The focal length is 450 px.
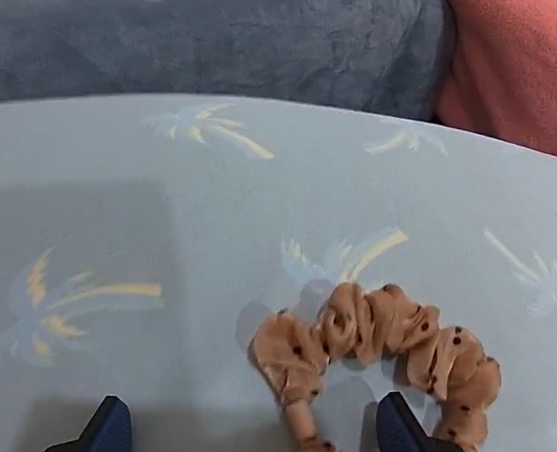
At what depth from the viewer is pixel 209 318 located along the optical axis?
0.133 m

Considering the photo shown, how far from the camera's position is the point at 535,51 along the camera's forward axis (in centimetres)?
36.2

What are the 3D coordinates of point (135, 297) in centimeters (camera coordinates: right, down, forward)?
(-4.5, 2.2, 13.3)

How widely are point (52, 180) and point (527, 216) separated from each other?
0.694 ft

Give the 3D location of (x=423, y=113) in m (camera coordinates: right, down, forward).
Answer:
(0.184, -0.147, 0.534)

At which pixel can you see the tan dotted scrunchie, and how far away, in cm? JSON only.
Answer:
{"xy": [376, 340], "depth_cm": 12.1}

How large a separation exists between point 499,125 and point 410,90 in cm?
11.6

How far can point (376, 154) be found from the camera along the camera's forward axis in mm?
195

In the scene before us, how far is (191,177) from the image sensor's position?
168 mm

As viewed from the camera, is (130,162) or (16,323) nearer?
(16,323)

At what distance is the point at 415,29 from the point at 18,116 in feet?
1.342

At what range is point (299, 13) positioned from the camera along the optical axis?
367 mm

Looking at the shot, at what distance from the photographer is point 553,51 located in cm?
34.4

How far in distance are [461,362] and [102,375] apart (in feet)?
0.342

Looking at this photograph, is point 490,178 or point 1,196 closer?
point 1,196

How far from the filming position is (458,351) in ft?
0.385

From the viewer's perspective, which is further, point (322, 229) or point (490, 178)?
point (490, 178)

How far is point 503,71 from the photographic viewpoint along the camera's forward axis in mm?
410
